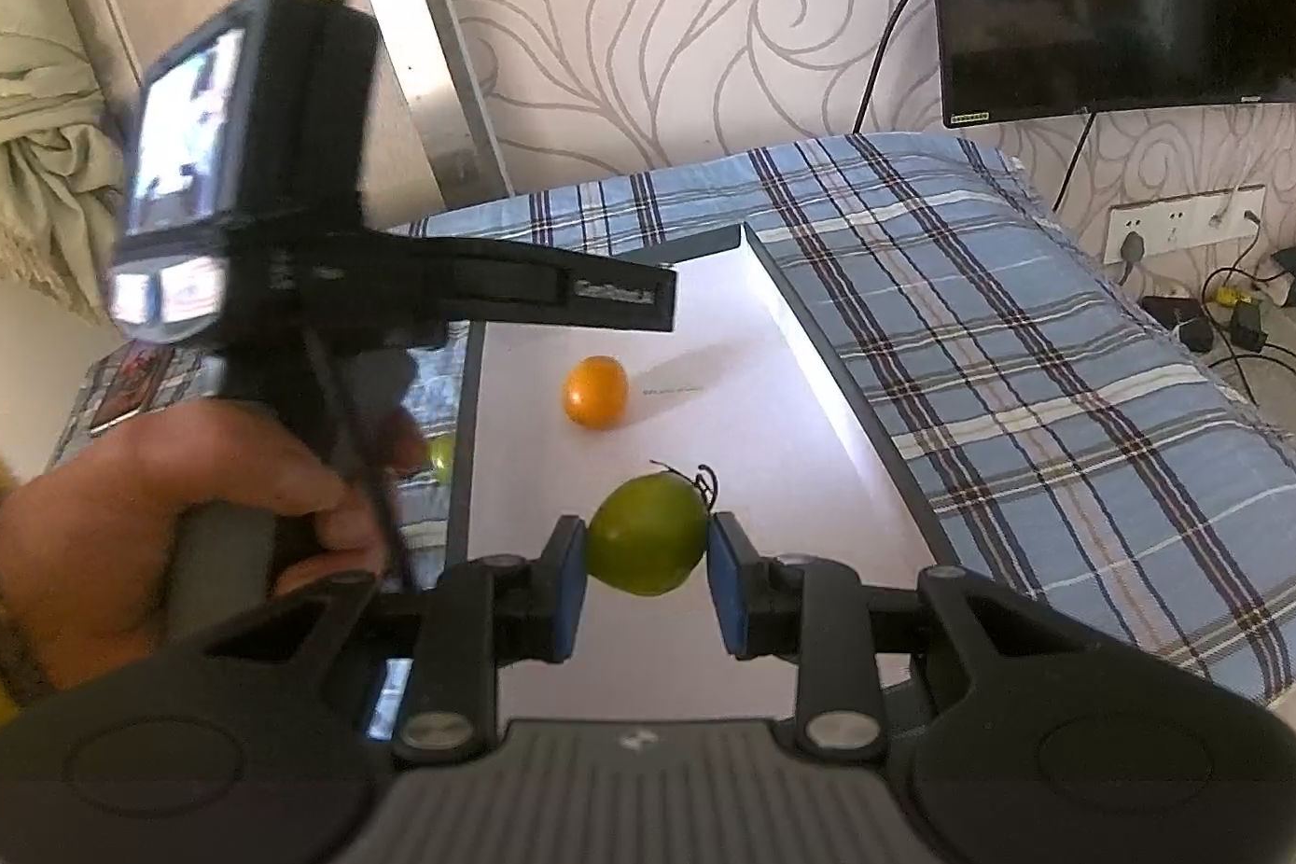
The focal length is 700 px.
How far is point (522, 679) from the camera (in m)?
0.24
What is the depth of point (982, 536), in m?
0.25
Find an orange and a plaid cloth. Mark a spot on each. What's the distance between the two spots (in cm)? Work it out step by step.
Orange: pixel (596, 388), depth ≈ 34.9 cm
Plaid cloth: pixel (1079, 459), depth ≈ 26.1 cm
Difference in the image plane ≈ 21.8 cm
Depth difference = 34.9 - 26.1 = 8.8 cm
Straight-line distance = √(difference in the image plane² + depth difference²) = √(21.8² + 8.8²) = 23.5 cm
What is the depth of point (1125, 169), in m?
0.71
